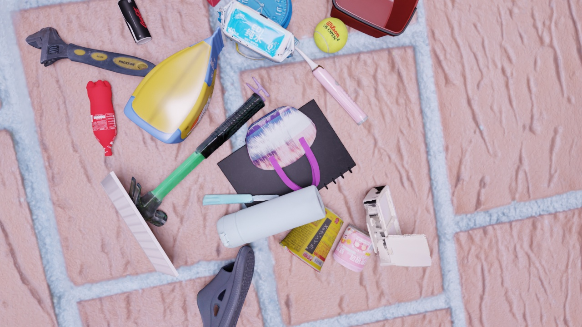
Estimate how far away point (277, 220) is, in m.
0.759
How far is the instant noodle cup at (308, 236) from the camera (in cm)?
82.8
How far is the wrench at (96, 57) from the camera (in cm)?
74.1
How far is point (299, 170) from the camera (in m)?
0.832
